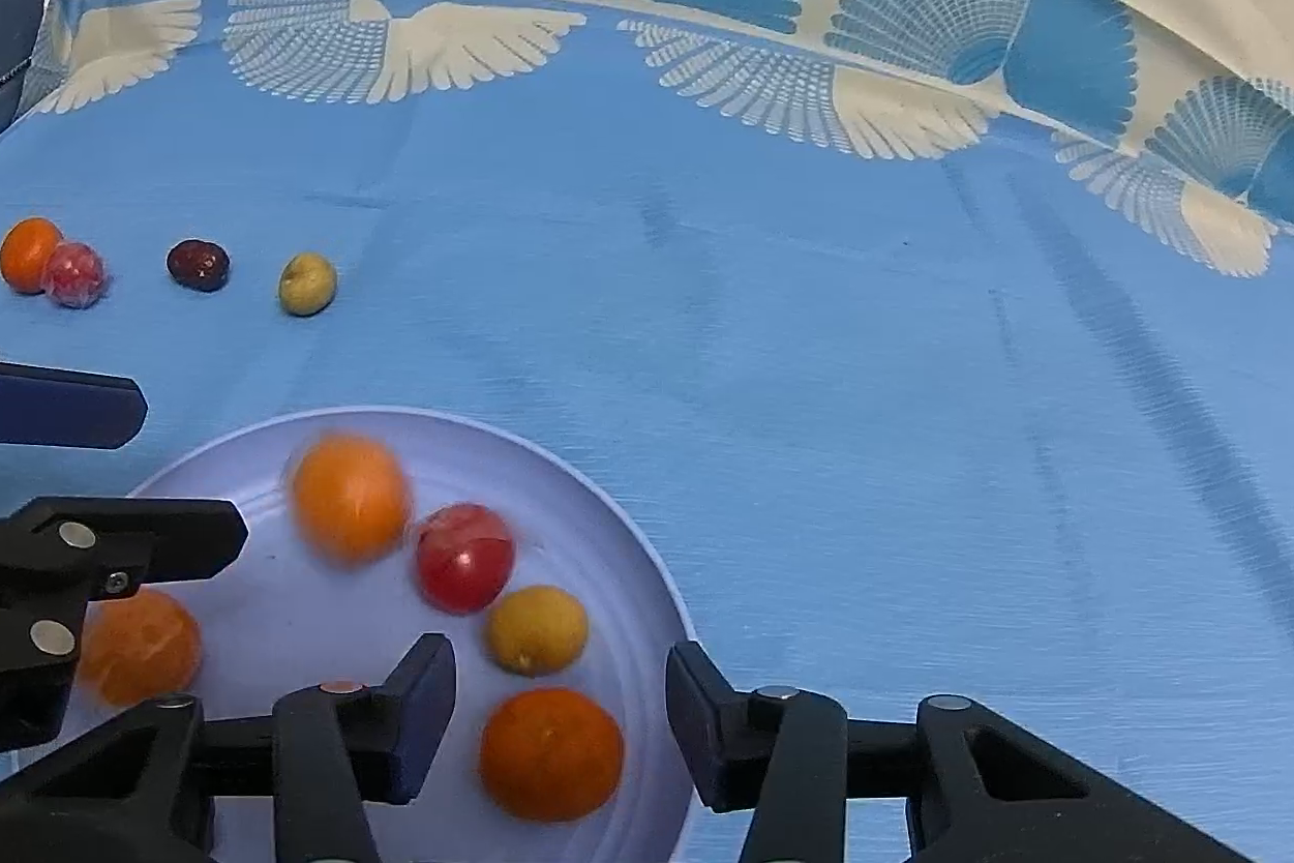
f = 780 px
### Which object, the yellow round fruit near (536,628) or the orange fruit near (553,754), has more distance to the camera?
the yellow round fruit

